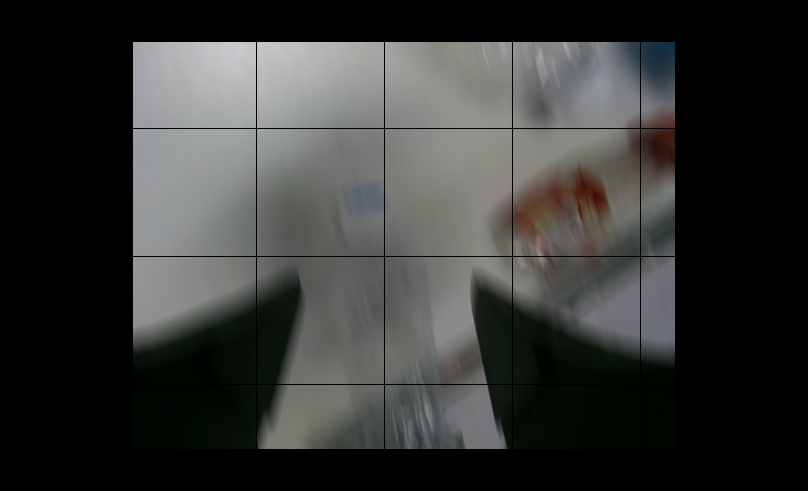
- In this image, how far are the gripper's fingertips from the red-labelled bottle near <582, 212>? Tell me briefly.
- Roughly 5.7 inches.
